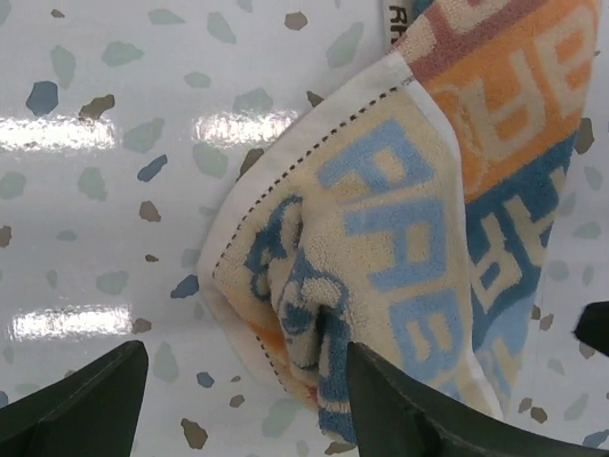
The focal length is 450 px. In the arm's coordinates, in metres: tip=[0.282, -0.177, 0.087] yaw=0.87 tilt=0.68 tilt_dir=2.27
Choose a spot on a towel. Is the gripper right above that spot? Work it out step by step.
Towel: pixel (387, 227)
Going straight down, the gripper lands at: (232, 310)
Offset right in the image ≈ 0.059 m
Offset up in the image ≈ 0.038 m
Image right, in the arm's axes = (cos(yaw), sin(yaw)) = (cos(0.87), sin(0.87)) = (0.645, 0.764)
Image up, in the arm's axes = (-sin(yaw), cos(yaw)) = (-0.764, 0.645)
Move = offset right · image right + offset up · image up = 0.059 · (0.645, 0.764) + 0.038 · (-0.764, 0.645) = (0.009, 0.070) m
Goal = tip + move = (0.282, -0.177) + (0.009, 0.070) = (0.291, -0.107) m
Length of the move = √(0.009² + 0.070²) = 0.071 m
Lined up (within 0.02 m)? 0.071 ≥ 0.02, so no
